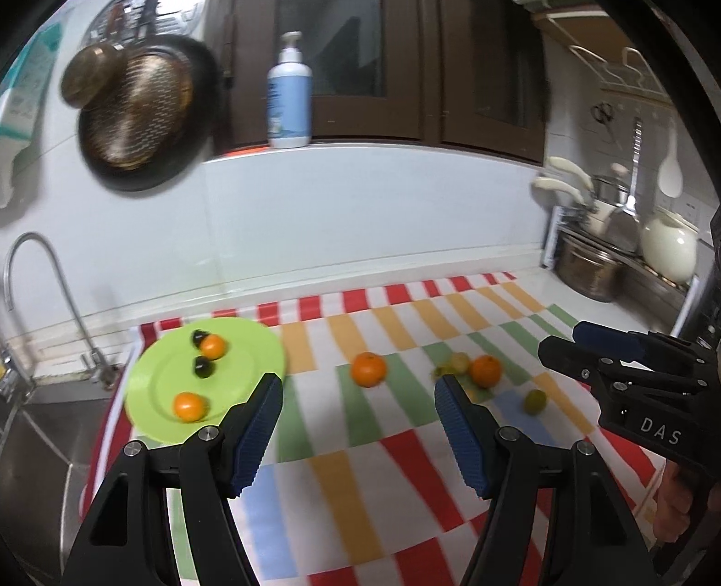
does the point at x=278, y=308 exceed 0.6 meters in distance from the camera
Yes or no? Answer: No
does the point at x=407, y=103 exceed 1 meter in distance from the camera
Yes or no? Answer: No
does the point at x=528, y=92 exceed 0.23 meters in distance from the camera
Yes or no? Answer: Yes
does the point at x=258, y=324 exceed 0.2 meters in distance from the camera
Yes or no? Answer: Yes
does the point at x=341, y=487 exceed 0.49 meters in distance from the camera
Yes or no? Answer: No
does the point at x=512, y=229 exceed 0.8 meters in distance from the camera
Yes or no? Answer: No
